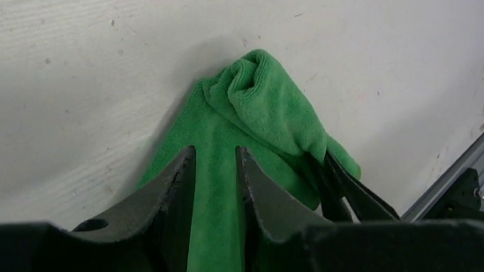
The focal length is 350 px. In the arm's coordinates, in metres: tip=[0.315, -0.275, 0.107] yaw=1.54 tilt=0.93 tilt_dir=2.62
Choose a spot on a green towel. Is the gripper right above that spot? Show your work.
Green towel: pixel (250, 107)
Going straight down, the gripper lands at: (143, 122)
Error right in the image ≈ 0.062 m
Error up in the image ≈ 0.010 m
Image right, in the arm's axes = (cos(yaw), sin(yaw)) = (cos(1.54), sin(1.54)) = (0.031, 1.000)
Image up, in the arm's axes = (-sin(yaw), cos(yaw)) = (-1.000, 0.031)
Move = error right × image right + error up × image up = 0.062 × (0.031, 1.000) + 0.010 × (-1.000, 0.031) = (-0.008, 0.062) m
Goal = tip + move = (0.315, -0.275) + (-0.008, 0.062) = (0.307, -0.213) m
Length of the move = √((-0.008)² + 0.062²) = 0.063 m
Lined up (within 0.02 m)? 0.063 ≥ 0.02, so no
